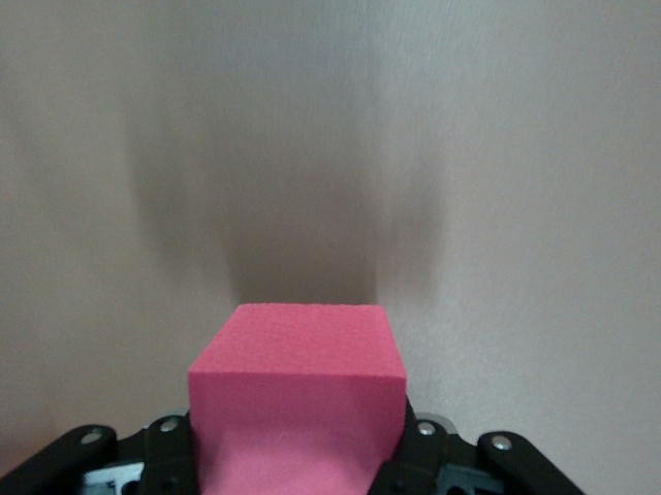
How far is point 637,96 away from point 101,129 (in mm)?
242

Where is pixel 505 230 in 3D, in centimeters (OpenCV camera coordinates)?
(7.8, -1.0, 18.1)

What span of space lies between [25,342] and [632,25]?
0.33 metres

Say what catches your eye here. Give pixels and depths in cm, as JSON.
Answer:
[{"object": "red cube", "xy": [296, 397], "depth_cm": 10.7}]

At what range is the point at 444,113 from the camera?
176 mm

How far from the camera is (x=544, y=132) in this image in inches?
6.80

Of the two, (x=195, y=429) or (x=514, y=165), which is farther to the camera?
(x=514, y=165)

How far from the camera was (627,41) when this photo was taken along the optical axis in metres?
0.16

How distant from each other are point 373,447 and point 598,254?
13.9 cm

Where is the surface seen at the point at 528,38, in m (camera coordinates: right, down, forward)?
(0.082, -0.090, 0.168)

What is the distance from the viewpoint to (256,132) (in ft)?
0.61

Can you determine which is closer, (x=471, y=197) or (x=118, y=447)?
(x=118, y=447)

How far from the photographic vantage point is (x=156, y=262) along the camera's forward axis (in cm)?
20.2

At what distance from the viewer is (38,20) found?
0.19 meters

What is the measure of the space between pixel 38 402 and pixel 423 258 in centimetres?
22.6

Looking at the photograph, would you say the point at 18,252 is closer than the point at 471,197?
No

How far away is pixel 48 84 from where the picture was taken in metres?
0.19

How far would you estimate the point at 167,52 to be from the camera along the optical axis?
0.18m
